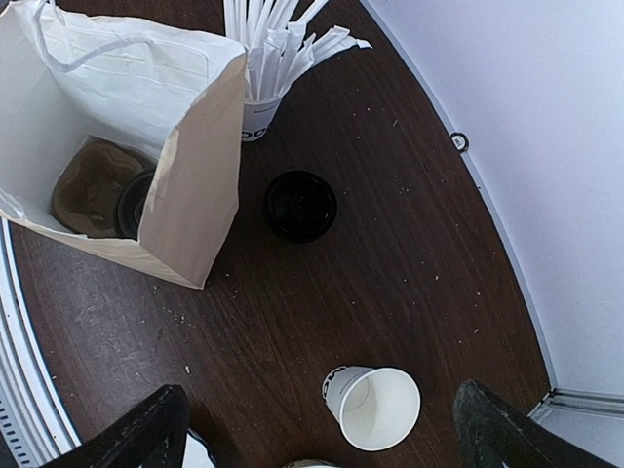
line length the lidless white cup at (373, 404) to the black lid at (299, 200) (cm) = 26
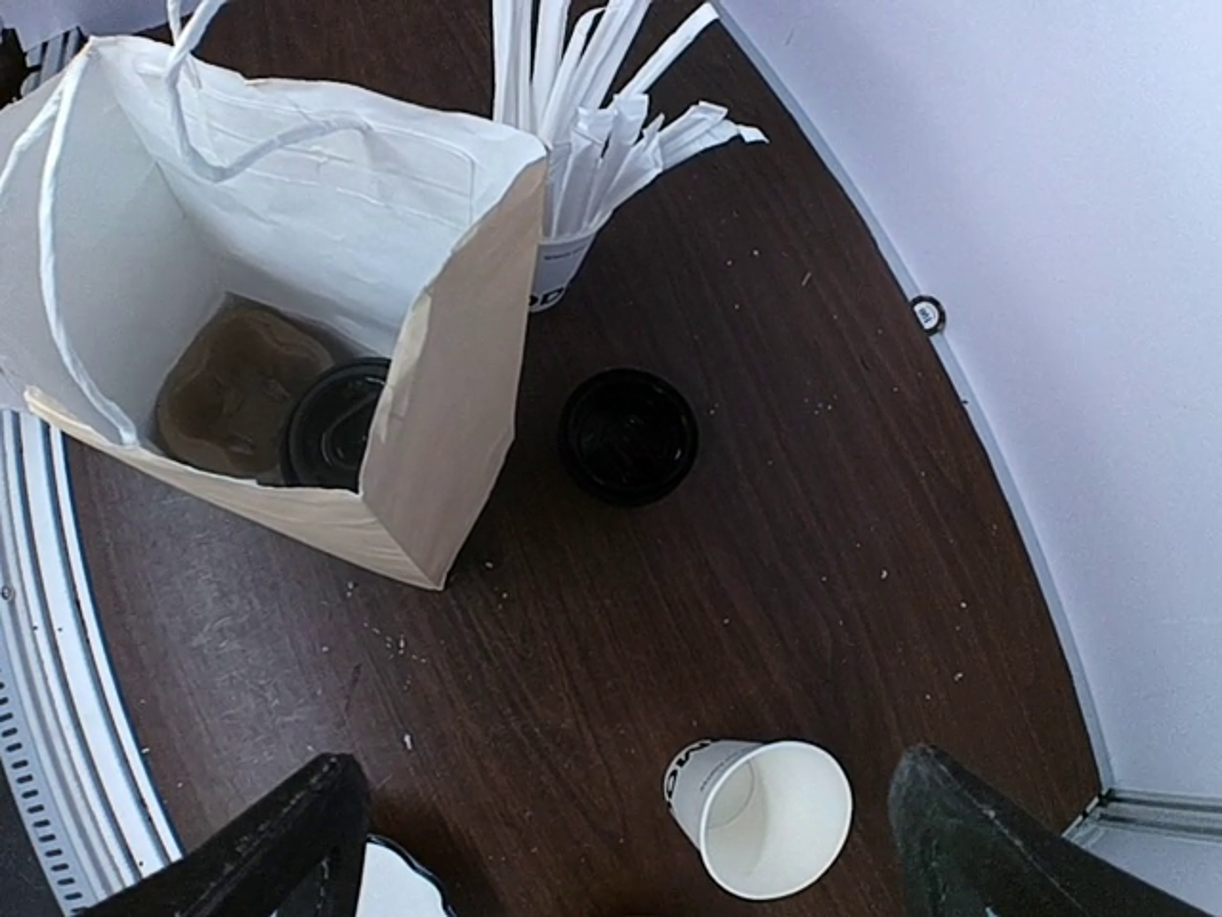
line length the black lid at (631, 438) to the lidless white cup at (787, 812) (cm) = 25
